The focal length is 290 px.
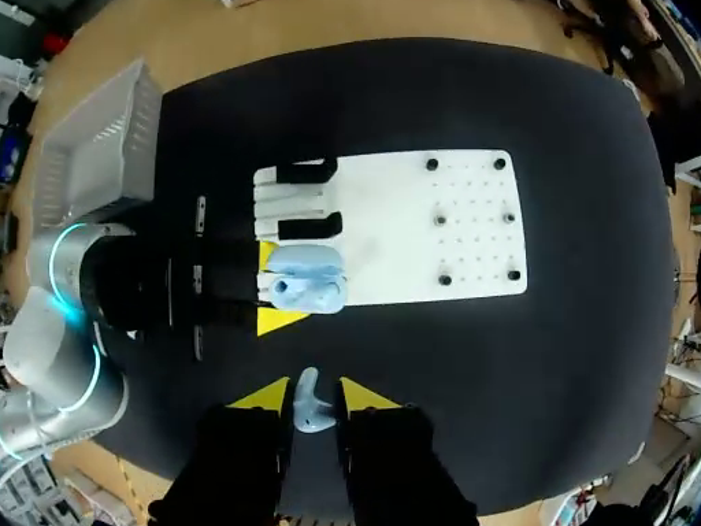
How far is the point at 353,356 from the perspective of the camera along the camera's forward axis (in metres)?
0.30

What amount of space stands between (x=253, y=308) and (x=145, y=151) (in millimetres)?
320

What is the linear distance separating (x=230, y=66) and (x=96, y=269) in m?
1.46

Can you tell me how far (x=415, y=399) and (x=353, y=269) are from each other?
0.16 m

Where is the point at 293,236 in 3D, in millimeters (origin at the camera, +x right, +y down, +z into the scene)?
(-56, -27, 283)

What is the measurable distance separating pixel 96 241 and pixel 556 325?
0.45 m

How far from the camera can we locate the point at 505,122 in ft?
0.94

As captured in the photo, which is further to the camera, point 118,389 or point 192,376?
point 192,376

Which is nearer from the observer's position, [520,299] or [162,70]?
[520,299]

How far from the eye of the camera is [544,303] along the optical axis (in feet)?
0.91

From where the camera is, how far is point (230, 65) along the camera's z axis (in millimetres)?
1116

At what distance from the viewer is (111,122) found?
35.3cm

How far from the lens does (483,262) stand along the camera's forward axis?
0.927ft

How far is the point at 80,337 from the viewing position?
21.7 cm

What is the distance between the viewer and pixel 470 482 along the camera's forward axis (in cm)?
27.8

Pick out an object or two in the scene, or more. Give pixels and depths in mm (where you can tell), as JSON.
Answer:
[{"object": "small pale blue earbud", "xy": [308, 403]}, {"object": "open case", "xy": [306, 285], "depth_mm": 178}]

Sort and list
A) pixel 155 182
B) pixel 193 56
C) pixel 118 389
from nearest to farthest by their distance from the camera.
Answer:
pixel 118 389 < pixel 155 182 < pixel 193 56

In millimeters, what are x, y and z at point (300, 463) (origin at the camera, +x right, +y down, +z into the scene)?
(-59, 257, 303)
